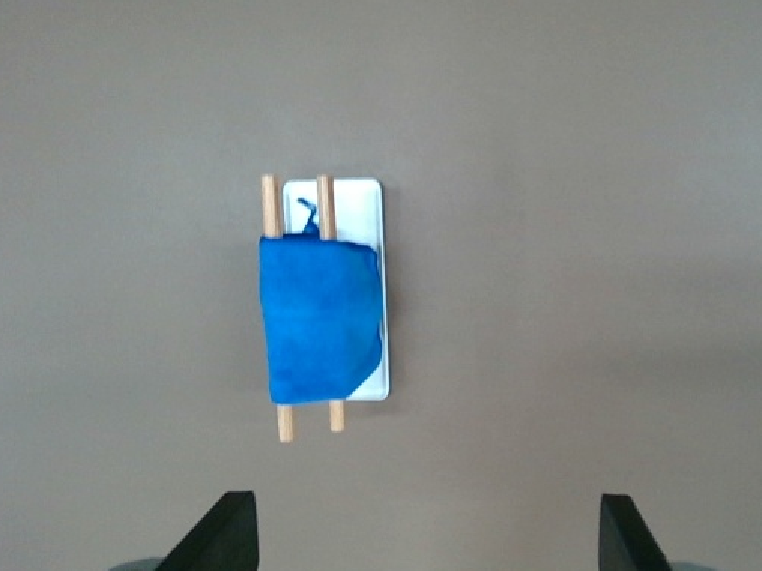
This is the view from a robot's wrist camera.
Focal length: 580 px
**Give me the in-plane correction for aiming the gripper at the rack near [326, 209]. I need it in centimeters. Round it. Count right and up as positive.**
[-11, 12]

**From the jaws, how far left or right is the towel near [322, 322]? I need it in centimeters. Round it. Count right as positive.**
-12

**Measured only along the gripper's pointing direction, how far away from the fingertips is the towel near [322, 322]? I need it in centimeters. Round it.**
36

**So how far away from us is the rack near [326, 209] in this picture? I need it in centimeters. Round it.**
53

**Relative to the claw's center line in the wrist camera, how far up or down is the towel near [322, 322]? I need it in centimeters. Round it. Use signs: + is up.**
2

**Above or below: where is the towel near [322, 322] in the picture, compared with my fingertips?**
above

